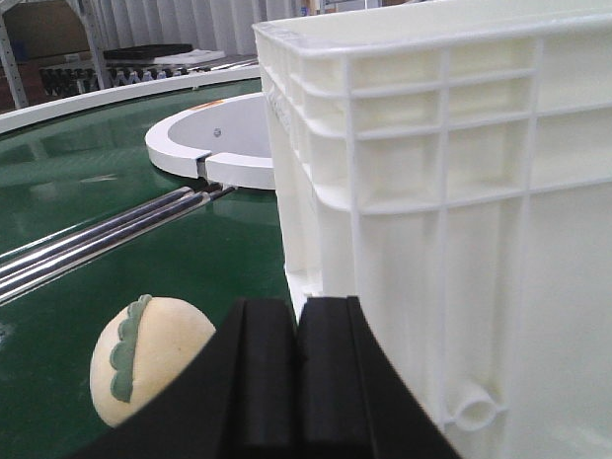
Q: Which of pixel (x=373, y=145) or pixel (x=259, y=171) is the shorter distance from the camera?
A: pixel (x=373, y=145)
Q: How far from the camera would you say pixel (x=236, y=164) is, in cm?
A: 66.2
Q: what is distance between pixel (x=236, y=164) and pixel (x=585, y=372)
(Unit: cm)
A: 52.4
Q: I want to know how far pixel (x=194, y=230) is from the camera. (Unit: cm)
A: 58.2
